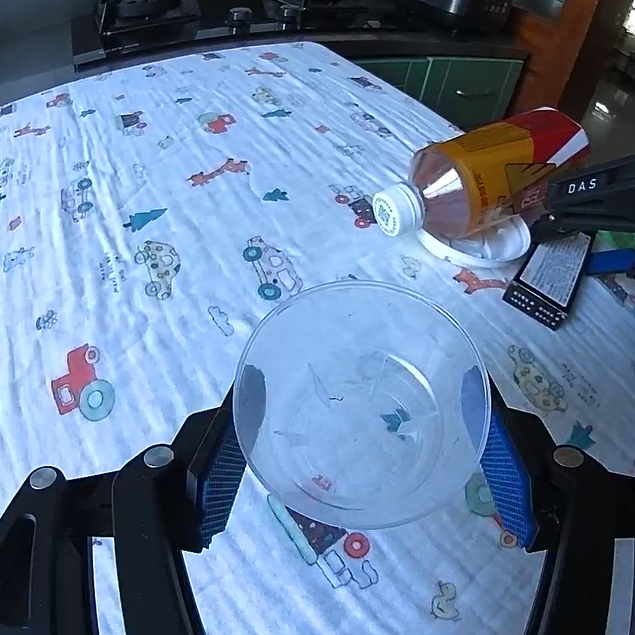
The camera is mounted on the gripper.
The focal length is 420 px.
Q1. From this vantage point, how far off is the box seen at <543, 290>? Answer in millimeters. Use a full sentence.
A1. The box seen at <543, 290> appears at a camera distance of 255 mm.

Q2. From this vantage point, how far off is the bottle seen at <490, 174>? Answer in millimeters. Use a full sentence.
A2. The bottle seen at <490, 174> appears at a camera distance of 250 mm.

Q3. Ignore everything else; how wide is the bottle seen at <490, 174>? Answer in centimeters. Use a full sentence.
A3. The physical width of the bottle seen at <490, 174> comes out to 6.3 cm.

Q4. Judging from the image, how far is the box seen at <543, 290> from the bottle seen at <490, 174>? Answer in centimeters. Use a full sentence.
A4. The actual distance between the box seen at <543, 290> and the bottle seen at <490, 174> is close to 8.3 cm.

